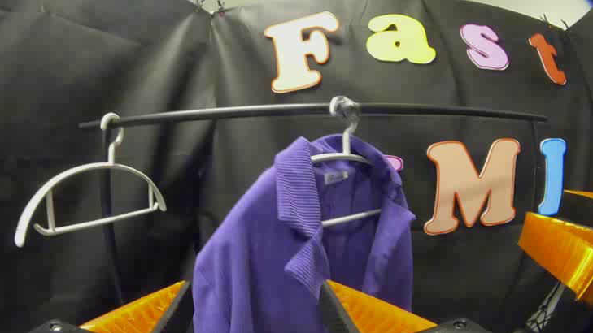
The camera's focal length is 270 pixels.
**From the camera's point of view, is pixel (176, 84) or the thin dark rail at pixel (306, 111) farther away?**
pixel (176, 84)

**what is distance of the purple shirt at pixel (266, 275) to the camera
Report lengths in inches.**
9.3

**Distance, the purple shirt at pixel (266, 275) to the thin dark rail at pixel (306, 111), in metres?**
0.241

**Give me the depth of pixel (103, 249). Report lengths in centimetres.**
45.9

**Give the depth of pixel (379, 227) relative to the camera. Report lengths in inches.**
14.2

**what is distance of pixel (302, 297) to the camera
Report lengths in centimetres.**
25.1

